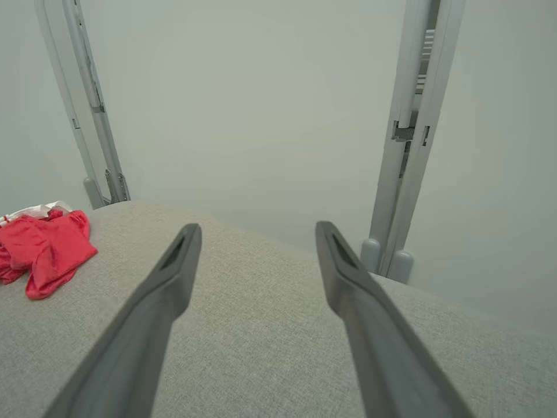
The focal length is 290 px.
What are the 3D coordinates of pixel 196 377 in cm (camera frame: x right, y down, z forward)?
(-7.0, 14.5, 23.7)

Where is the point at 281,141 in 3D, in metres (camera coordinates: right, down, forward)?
(0.005, -0.162, 0.699)

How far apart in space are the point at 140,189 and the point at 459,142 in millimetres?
1063

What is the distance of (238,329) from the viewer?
285 mm

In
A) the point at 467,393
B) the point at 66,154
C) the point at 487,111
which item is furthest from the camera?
the point at 66,154

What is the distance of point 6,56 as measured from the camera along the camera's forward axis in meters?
0.720

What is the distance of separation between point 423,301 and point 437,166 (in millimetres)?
290

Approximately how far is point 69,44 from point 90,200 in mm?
551

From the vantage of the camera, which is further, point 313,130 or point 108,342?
point 313,130

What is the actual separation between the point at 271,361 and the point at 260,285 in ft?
0.337

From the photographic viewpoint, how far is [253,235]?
0.464 metres

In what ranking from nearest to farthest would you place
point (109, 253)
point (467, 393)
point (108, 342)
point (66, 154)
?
point (108, 342) < point (467, 393) < point (109, 253) < point (66, 154)

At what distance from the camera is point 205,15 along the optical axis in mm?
666

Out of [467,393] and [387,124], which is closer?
[467,393]

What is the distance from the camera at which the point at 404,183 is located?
0.588 meters

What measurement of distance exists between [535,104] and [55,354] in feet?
2.234

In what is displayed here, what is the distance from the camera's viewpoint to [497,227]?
0.525 m

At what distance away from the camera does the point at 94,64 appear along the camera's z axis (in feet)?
3.150

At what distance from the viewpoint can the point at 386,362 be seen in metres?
0.065

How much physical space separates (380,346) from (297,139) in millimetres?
638

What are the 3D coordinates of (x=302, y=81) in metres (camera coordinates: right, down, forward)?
(0.050, -0.270, 0.614)

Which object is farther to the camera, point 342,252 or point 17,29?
point 17,29

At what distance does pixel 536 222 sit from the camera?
0.492m
